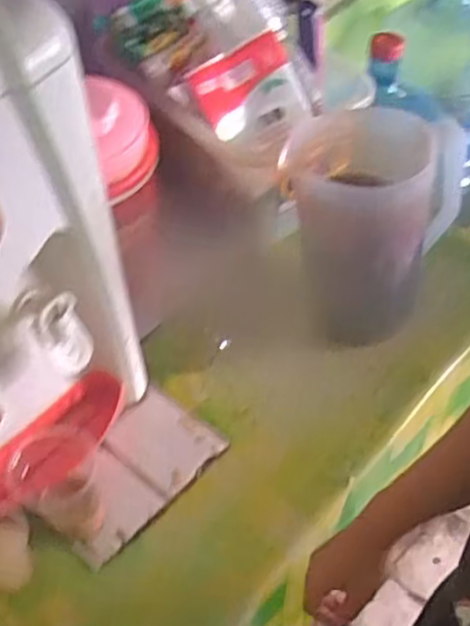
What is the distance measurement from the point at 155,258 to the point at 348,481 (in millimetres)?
397

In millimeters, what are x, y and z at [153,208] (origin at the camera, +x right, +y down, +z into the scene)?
(-101, -126, 884)

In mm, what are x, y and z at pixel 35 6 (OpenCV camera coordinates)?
(-144, -219, 533)

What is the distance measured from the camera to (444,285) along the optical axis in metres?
0.980

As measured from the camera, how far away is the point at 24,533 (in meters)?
0.713

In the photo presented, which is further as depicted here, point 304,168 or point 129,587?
point 304,168

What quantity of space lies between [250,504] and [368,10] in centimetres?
105.7

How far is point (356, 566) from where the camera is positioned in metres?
0.604

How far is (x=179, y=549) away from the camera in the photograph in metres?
0.752

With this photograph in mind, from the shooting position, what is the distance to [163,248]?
946 millimetres

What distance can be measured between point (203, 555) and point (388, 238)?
44.6 centimetres

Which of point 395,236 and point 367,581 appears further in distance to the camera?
point 395,236

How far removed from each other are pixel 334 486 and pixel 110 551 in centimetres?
26.3

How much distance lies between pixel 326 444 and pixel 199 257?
0.316 meters

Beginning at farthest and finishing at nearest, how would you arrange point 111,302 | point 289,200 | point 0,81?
point 289,200 → point 111,302 → point 0,81

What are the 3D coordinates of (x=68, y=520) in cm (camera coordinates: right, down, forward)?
(-17.7, 22.1, 72.1)

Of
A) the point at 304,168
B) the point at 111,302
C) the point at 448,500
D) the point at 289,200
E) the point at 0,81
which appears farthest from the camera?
the point at 289,200

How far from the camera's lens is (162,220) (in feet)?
2.964

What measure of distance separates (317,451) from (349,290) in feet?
0.822

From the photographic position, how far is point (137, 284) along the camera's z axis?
988mm

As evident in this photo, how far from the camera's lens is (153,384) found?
2.947 feet

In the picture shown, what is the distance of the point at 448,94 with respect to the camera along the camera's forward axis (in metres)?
1.301

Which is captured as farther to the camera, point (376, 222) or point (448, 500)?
point (376, 222)
